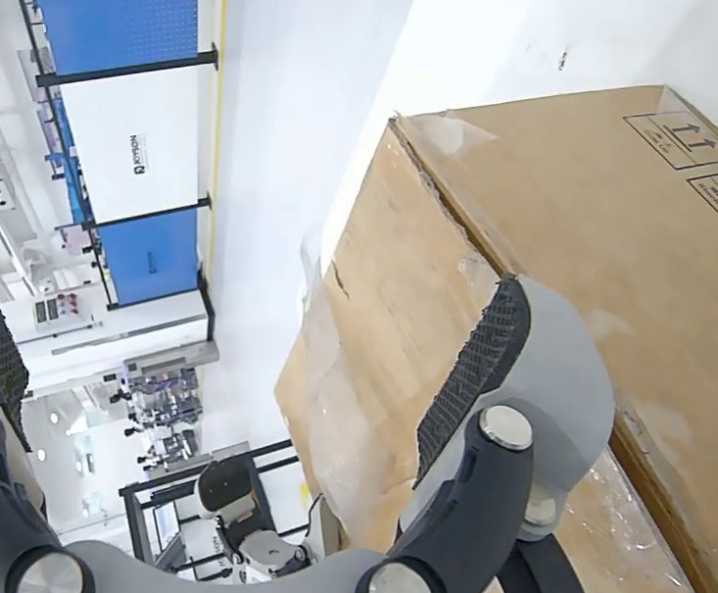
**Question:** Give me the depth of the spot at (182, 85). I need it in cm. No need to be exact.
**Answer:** 295 centimeters

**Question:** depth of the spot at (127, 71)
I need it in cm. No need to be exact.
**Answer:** 265 centimeters

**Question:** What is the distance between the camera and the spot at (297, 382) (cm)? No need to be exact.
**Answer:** 39 centimeters

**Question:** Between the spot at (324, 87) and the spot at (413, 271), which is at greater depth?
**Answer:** the spot at (324, 87)

